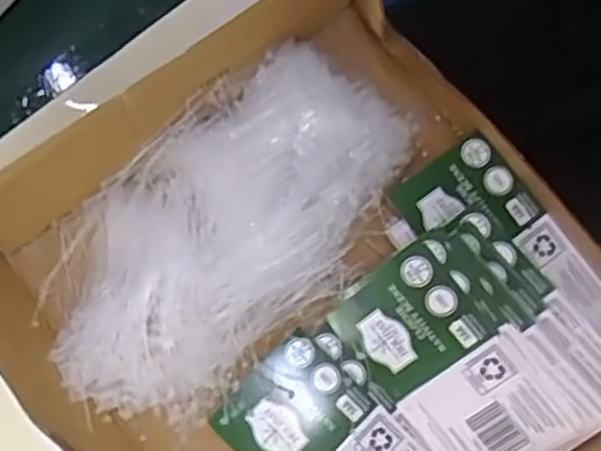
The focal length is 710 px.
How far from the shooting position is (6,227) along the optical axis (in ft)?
1.293

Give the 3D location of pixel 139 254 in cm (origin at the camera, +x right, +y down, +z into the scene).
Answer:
(-9.0, 1.6, 39.4)

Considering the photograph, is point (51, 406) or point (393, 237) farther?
point (393, 237)

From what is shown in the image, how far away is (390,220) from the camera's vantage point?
1.386 ft

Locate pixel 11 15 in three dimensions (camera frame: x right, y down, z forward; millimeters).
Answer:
(-187, -137, 454)

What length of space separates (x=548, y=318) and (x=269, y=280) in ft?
0.494

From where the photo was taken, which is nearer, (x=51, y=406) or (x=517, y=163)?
(x=51, y=406)

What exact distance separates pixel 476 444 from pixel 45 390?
238mm

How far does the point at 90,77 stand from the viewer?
446mm

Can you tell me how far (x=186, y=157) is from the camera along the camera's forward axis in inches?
16.06

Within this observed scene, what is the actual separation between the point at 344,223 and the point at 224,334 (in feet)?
0.305

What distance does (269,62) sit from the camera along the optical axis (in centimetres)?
41.4

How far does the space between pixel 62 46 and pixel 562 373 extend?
1.185 ft

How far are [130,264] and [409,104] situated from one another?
192mm

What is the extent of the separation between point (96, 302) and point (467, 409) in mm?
215

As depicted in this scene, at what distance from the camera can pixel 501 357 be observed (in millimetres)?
387

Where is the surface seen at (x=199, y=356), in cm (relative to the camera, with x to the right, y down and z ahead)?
(-5.4, 7.0, 37.9)

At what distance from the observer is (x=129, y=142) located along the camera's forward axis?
1.315 feet

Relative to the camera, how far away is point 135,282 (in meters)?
0.392

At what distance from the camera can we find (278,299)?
1.296 ft

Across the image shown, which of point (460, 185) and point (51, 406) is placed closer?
point (51, 406)
